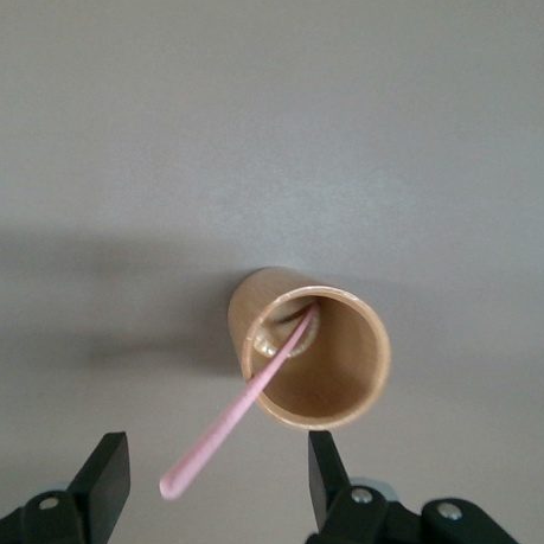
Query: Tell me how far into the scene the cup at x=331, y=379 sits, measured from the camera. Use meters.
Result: Around 0.288 m.
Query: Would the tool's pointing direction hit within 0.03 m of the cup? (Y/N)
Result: N.
